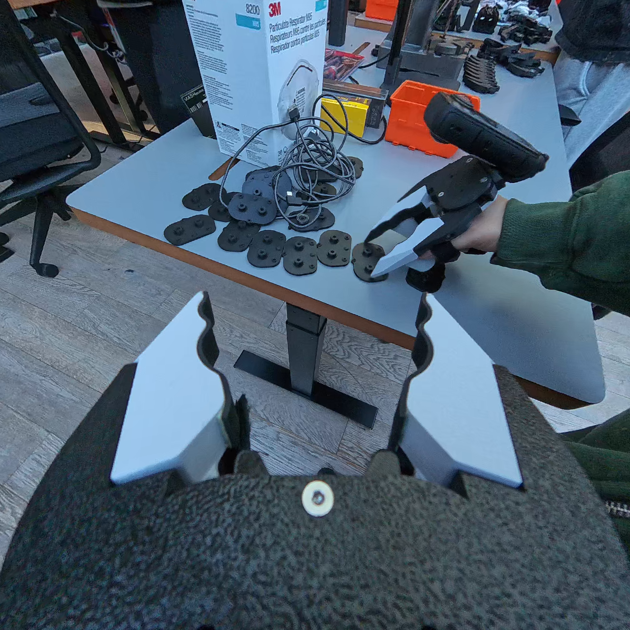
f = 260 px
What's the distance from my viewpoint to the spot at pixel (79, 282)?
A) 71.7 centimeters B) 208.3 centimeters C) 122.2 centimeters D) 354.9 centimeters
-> C
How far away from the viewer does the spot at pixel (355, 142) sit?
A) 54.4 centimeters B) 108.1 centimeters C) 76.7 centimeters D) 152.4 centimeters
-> A
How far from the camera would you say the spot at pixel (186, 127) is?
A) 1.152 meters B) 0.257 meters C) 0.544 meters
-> C
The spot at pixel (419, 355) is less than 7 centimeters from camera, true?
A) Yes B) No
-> B
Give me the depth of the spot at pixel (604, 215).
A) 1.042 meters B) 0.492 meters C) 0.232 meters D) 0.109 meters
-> C
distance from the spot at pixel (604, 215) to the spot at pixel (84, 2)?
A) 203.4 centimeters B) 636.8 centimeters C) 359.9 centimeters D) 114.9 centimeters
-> A
